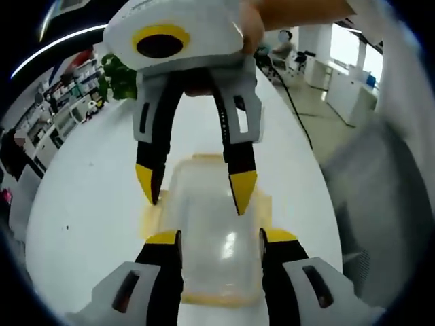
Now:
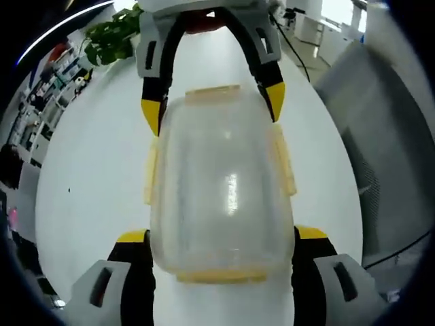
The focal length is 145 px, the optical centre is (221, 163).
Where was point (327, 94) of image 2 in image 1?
[330, 174]
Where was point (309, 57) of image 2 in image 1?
[316, 103]
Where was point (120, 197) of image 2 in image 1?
[118, 263]
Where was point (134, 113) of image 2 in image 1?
[135, 180]
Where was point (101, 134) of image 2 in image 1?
[102, 189]
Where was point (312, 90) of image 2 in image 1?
[318, 173]
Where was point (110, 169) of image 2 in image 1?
[109, 232]
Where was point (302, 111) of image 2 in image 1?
[304, 204]
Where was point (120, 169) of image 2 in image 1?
[119, 237]
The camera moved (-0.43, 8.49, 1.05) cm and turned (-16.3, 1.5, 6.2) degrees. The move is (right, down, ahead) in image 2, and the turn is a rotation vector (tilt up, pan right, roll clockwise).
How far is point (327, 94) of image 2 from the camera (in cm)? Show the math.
In image 1: (330, 174)
Lens distortion: too large to triangulate
Depth by eye ≈ 22.6 cm
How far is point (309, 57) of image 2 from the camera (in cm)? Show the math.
In image 1: (316, 103)
Lens distortion: too large to triangulate
Depth by eye ≈ 168.1 cm
